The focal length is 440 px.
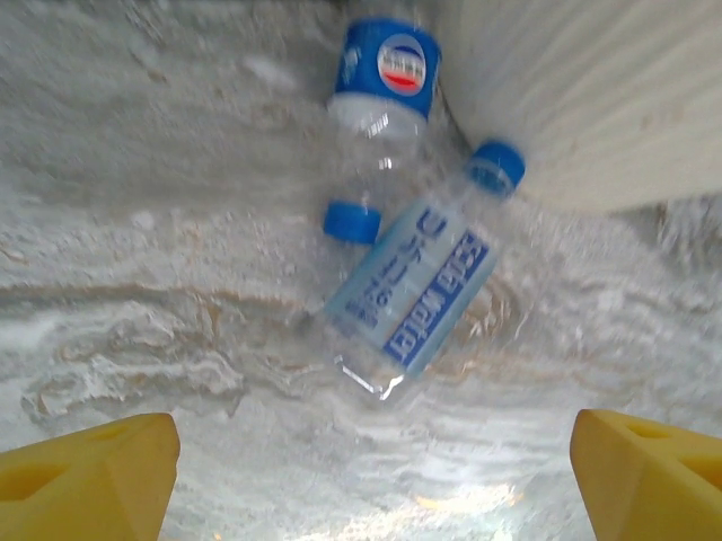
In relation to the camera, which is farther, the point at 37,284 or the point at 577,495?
the point at 577,495

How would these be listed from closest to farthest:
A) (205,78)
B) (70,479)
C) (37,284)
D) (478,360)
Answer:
(70,479) → (37,284) → (205,78) → (478,360)

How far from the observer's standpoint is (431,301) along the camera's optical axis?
216mm

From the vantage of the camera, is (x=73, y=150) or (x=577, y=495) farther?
(x=577, y=495)

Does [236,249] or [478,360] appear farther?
[478,360]

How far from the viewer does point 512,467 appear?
280 millimetres

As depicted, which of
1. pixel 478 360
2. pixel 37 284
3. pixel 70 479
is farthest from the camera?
pixel 478 360

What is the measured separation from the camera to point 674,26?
0.148 m

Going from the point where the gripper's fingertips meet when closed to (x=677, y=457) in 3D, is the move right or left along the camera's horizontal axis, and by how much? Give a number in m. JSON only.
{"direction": "right", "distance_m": 0.047}

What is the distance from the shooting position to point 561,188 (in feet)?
0.868

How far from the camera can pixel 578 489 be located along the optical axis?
0.955 feet

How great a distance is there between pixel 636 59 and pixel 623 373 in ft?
0.735

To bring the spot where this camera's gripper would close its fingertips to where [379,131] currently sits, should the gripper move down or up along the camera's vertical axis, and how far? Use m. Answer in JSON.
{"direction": "up", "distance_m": 0.108}

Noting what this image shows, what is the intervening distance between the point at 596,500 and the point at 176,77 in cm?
27.4

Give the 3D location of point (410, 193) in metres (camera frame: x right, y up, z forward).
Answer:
(0.027, 0.049, 0.280)

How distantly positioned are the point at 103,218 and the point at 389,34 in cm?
17.8

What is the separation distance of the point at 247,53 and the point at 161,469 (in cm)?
24.5

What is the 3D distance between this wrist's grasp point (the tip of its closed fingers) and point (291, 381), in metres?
0.166

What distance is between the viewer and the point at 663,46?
155mm

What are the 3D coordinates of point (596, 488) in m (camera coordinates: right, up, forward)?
(0.044, -0.042, 0.084)

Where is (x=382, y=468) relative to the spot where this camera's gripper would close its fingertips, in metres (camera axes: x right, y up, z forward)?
(0.008, -0.081, 0.166)

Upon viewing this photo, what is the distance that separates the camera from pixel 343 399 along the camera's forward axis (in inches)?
10.12

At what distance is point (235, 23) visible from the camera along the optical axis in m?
0.262

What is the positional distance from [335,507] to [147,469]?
0.196 metres

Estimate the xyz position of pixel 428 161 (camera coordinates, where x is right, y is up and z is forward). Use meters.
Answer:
(0.040, 0.071, 0.286)

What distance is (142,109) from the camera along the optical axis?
24.4cm

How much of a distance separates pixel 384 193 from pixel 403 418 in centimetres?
13.8
